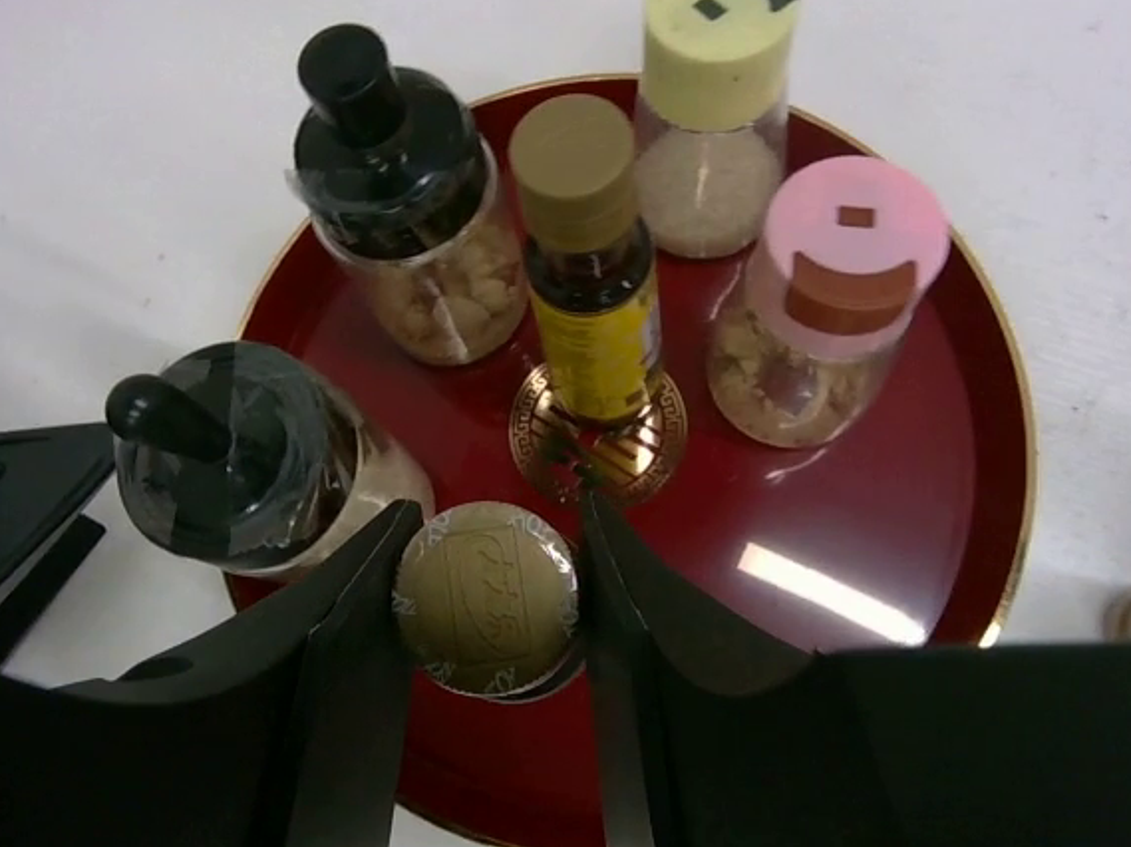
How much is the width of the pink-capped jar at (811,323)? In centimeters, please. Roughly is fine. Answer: I'd say 5 cm.
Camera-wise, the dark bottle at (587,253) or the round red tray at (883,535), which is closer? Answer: I'd say the dark bottle.
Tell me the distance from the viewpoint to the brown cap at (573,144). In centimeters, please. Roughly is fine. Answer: Around 17 cm.
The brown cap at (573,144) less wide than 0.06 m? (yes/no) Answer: yes
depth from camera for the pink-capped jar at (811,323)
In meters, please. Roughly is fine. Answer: Approximately 0.21 m.
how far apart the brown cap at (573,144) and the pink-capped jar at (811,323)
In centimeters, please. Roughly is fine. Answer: They're about 8 cm apart.
